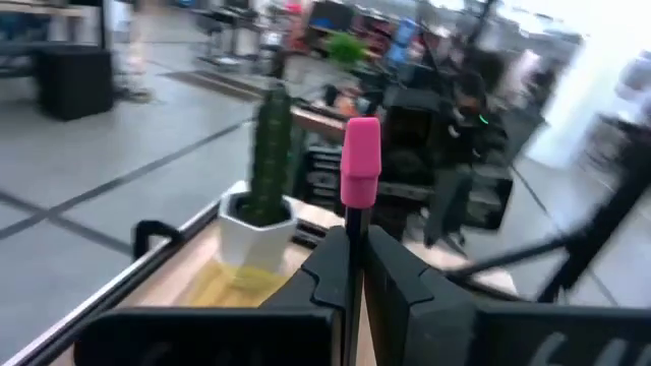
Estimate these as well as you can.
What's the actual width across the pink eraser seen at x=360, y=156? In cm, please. 1.1 centimeters
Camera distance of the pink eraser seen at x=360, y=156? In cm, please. 9.2 centimeters
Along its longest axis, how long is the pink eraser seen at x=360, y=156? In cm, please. 2.5 centimeters
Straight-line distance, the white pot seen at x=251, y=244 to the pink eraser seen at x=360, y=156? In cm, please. 47.6 centimeters
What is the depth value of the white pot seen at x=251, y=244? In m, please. 0.537 meters
